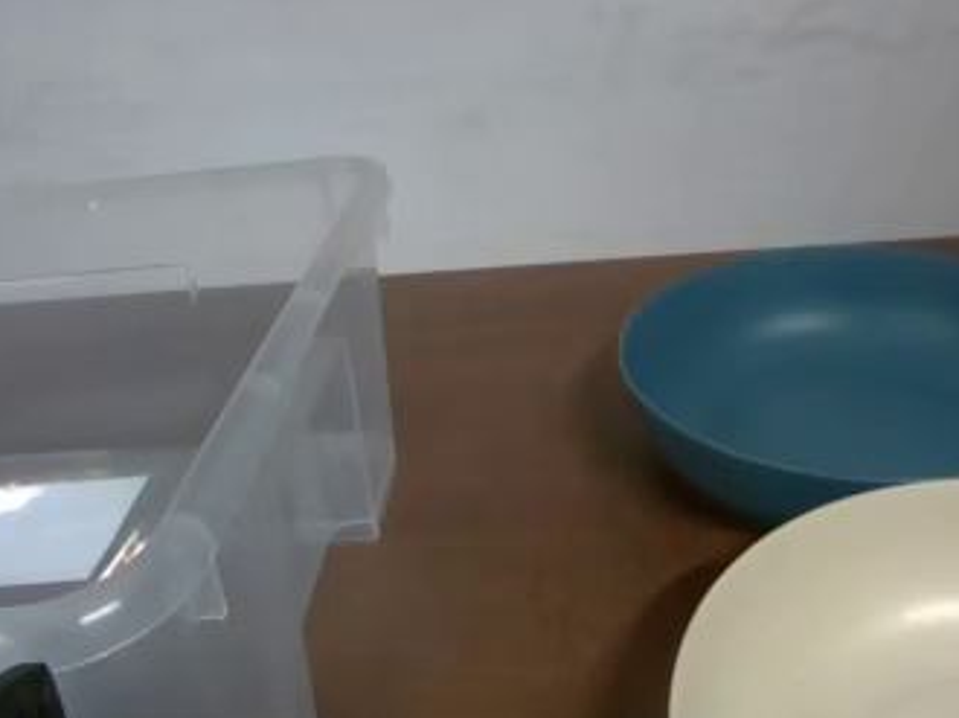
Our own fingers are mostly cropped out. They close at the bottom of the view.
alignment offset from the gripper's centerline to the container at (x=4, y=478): 25cm to the left / 17cm down
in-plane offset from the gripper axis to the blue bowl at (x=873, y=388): 17cm to the right / 13cm down
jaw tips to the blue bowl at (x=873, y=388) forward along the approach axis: 34cm
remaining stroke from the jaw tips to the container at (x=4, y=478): 32cm
